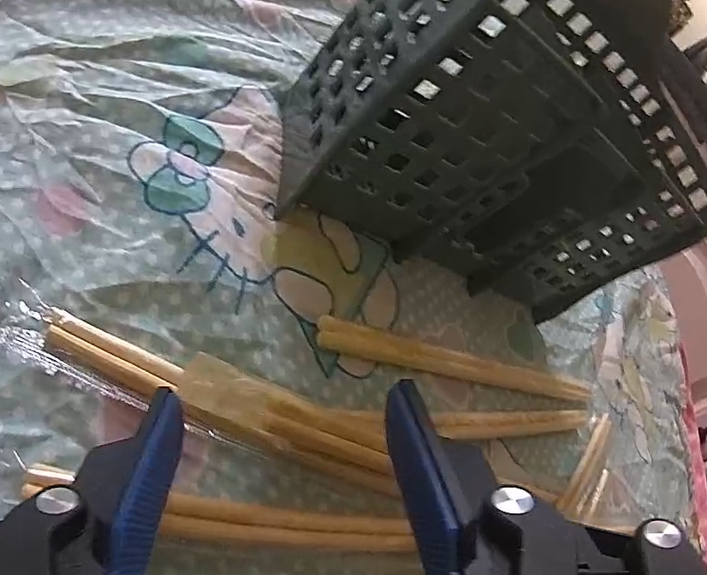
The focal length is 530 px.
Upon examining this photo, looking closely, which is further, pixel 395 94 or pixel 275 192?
pixel 275 192

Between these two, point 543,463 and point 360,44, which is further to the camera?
point 543,463

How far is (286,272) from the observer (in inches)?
6.94

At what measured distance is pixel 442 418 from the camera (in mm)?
192

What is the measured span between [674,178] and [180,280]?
0.775 feet

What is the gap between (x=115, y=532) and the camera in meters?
0.068

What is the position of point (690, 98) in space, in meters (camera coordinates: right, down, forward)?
(0.498, -0.262, 0.616)

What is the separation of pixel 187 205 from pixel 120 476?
99 mm

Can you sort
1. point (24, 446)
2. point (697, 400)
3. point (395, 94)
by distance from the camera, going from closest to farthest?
point (24, 446), point (395, 94), point (697, 400)

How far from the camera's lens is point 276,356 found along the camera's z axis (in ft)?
0.521

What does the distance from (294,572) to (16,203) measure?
0.421 ft

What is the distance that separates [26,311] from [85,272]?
2.0 cm

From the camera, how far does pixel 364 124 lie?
0.160 m

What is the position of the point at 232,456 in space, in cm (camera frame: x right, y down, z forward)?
(-3.2, 4.6, 13.5)

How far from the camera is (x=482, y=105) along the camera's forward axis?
0.154 meters

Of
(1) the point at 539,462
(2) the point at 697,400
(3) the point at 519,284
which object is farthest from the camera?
(2) the point at 697,400

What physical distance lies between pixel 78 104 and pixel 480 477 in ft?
0.517

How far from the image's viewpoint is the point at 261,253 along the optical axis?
6.78 inches

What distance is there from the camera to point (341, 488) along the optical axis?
154 millimetres

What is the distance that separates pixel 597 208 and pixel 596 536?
0.154 meters

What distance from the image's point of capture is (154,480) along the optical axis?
0.089 m

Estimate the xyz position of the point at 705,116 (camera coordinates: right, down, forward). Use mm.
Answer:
(500, -227, 588)
